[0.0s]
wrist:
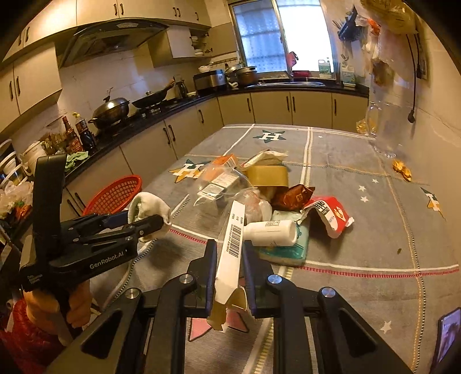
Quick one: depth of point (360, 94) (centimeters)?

93.3 cm

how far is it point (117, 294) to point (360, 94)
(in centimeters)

175.6 cm

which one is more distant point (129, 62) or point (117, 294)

point (129, 62)

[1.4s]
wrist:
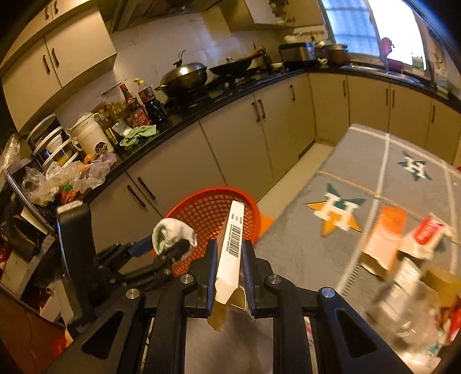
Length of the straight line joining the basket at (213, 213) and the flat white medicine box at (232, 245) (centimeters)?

28.6 cm

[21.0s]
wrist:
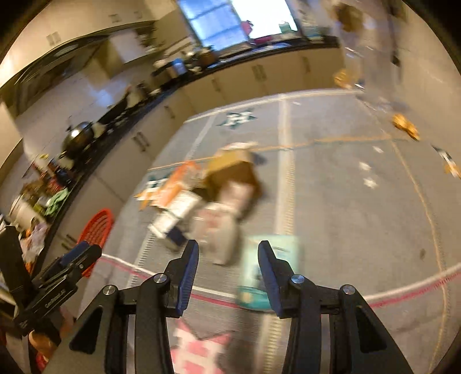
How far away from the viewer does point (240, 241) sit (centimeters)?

20.5 cm

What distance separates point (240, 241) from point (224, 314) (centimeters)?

8.8 cm

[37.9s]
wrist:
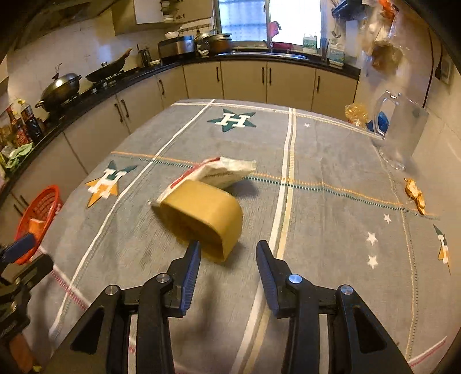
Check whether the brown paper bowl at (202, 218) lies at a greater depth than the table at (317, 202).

no

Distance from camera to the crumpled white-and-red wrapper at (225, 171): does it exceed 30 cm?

no

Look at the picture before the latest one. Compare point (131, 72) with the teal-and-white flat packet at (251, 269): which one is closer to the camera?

the teal-and-white flat packet at (251, 269)

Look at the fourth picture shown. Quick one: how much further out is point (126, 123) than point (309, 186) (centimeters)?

68.6 cm

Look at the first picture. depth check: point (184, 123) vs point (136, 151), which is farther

point (184, 123)

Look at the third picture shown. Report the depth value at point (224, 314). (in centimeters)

15.4 cm

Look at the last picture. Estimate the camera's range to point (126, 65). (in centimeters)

110.0 cm

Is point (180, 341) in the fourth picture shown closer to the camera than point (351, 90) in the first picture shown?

yes

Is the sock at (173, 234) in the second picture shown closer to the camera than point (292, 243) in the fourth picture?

no

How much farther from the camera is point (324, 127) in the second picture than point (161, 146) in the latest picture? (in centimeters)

108.2 cm

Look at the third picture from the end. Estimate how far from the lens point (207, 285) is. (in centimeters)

8.1 cm

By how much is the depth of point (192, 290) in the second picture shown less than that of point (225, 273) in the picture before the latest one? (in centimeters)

10.8 cm

